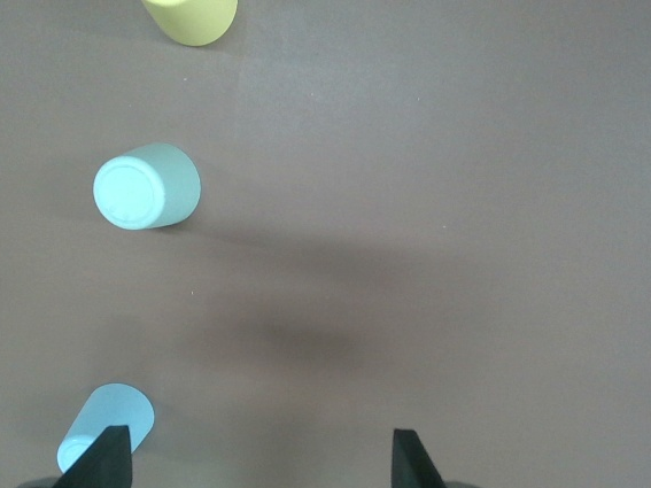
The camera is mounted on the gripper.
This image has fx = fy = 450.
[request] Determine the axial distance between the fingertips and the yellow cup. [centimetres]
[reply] 20.5
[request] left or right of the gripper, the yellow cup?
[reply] left
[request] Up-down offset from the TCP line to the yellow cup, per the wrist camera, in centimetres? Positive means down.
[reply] -23.4
